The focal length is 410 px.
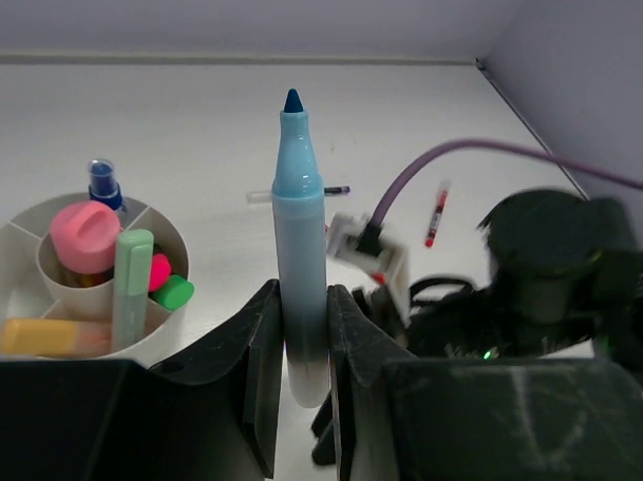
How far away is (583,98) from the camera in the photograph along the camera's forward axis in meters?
0.781

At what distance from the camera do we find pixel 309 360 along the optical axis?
138 mm

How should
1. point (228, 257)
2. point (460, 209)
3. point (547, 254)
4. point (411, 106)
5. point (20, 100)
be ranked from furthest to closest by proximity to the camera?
point (411, 106) → point (460, 209) → point (20, 100) → point (228, 257) → point (547, 254)

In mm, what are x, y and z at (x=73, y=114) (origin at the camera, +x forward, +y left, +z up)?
(499, 301, 153)

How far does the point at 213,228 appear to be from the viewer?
0.472 metres

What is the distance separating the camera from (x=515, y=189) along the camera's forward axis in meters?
0.696

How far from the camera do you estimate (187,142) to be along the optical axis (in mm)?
529

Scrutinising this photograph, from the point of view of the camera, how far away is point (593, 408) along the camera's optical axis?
3.2cm

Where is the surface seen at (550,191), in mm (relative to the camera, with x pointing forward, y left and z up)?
(226, -126, 27)

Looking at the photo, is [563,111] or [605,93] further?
[563,111]

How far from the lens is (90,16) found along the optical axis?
0.550m

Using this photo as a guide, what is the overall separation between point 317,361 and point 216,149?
451 mm

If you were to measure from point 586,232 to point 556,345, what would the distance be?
0.284ft

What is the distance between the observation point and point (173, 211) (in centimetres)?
46.8

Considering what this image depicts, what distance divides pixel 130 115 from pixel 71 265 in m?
0.315

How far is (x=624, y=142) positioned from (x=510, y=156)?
0.202 m

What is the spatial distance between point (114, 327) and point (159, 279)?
4.6 centimetres

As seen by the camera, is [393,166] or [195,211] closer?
[195,211]

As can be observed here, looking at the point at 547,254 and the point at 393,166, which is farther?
the point at 393,166

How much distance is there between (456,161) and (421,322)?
48.9cm

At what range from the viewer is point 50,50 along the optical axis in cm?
56.2

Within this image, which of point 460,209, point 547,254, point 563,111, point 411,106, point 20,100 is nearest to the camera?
point 547,254

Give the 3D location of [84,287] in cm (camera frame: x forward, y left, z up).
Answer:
(30.0, 17.3, -3.4)
